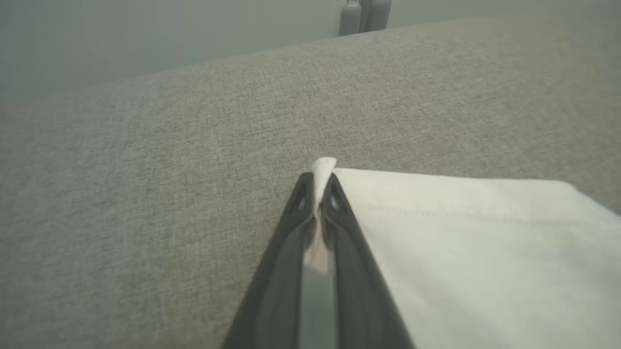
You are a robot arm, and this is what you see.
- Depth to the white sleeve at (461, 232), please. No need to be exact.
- 9 cm
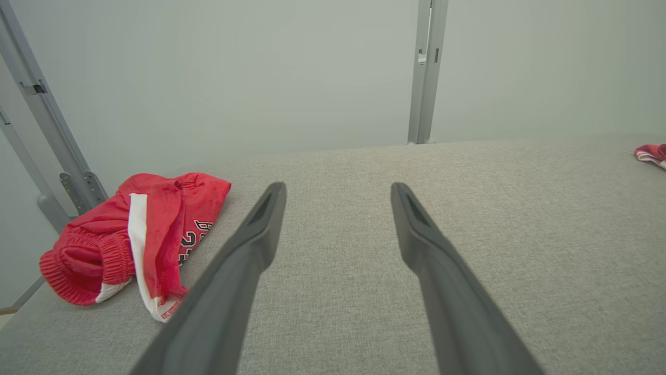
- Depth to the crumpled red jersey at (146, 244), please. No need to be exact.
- 24 cm
